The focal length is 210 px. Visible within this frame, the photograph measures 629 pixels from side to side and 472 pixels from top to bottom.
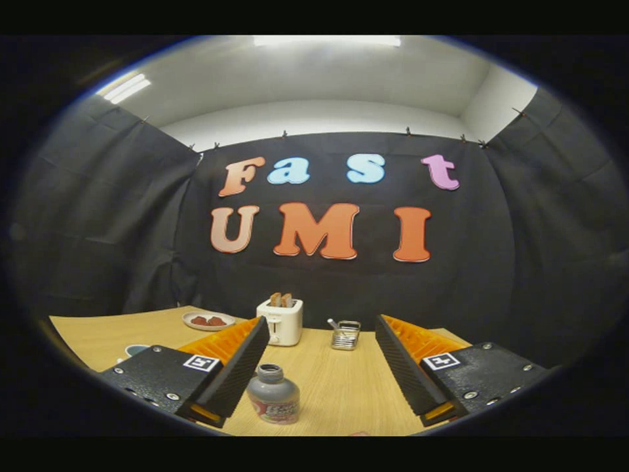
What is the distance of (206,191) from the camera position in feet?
3.415

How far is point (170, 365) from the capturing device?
5.9 cm

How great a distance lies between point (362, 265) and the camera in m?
0.824

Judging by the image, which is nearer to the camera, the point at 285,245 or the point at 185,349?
the point at 185,349

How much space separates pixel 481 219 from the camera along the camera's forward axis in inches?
30.92

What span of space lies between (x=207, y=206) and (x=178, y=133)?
146.4 centimetres

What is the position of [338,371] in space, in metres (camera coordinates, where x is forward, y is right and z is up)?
(0.435, 0.059, -0.388)

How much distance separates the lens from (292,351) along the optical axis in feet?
1.774

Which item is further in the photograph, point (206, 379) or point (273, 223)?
point (273, 223)

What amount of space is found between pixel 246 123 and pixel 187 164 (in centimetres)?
81.7

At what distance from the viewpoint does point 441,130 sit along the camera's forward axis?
1.564m

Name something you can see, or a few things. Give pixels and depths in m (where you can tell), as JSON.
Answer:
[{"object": "table", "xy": [343, 387], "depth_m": 0.356}, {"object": "bottle", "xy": [273, 395]}]

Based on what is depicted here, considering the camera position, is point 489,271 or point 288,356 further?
point 489,271

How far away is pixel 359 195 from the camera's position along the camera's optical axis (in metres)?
0.893

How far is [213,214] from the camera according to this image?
0.998 metres

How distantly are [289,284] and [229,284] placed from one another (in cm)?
28.9

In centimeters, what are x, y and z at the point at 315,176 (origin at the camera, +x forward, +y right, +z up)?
(95.0, 0.4, 31.2)

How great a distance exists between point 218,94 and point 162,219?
5.450 ft
